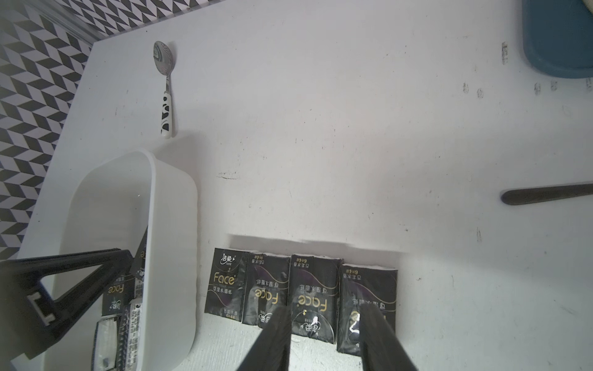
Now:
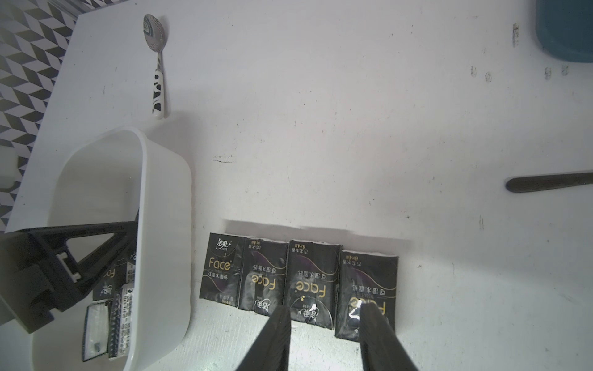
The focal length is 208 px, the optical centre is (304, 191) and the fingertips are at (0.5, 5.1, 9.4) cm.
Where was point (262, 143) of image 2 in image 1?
[265, 160]
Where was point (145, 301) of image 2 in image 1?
[152, 315]
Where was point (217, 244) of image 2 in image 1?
[222, 259]
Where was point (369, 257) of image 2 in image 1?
[369, 270]
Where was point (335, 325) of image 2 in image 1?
[337, 339]
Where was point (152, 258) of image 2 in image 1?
[159, 274]
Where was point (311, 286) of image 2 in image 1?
[312, 300]
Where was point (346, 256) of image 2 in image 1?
[346, 270]
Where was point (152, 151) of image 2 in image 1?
[160, 170]
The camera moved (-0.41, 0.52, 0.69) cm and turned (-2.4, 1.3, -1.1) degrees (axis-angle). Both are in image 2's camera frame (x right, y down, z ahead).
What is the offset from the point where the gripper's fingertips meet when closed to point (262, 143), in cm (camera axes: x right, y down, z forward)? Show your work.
Match in image 1: (265, 160)
Lens distortion: small
With the camera's turn undone = (265, 160) rotated by (2.4, -1.3, 1.1) degrees = (260, 150)
Parallax in y = 150 - 143 = 7 px, too small to triangulate
Estimated depth ≈ 23.7 cm
Right of the camera ≈ -4.8 cm
Down from the camera ≈ -5.0 cm
Offset = (right, down, depth) - fingertips = (-4.8, -5.0, 23.7) - (0.5, 5.1, 9.4) = (-5.3, -10.1, 14.3) cm
Between the fingers? no
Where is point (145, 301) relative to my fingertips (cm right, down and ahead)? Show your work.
Match in image 1: (152, 315)
Lens distortion: small
With the camera's turn undone = (152, 315) rotated by (2.4, -1.3, 1.1) degrees = (146, 303)
Parallax in y = 303 - 301 = 2 px, too small to triangulate
Estimated depth ≈ 18.0 cm
Right of the camera ≈ -13.9 cm
Down from the camera ≈ 8.9 cm
Offset = (right, down, depth) - fingertips = (-13.9, 8.9, 18.0) - (0.5, 5.1, 9.4) = (-14.4, 3.8, 8.6) cm
Between the fingers? no
